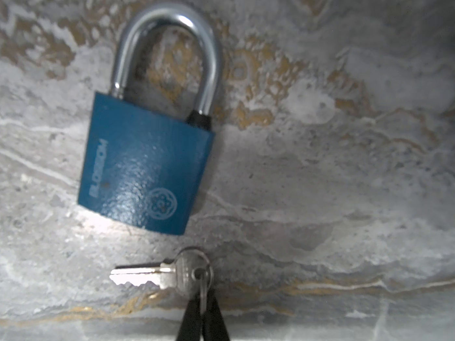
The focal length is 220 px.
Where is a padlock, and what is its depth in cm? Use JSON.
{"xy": [147, 153], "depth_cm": 6.4}
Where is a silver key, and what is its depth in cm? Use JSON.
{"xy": [175, 274], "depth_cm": 9.2}
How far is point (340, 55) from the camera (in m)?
0.069
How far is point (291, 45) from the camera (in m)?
0.069
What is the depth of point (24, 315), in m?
0.100
